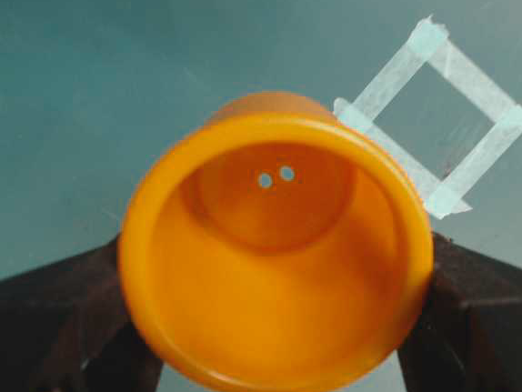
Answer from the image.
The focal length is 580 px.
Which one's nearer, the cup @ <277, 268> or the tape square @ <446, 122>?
The cup is nearer the lens.

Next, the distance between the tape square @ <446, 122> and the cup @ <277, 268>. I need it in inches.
Best guess: 5.1 in.

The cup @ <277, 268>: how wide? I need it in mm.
About 59 mm across.

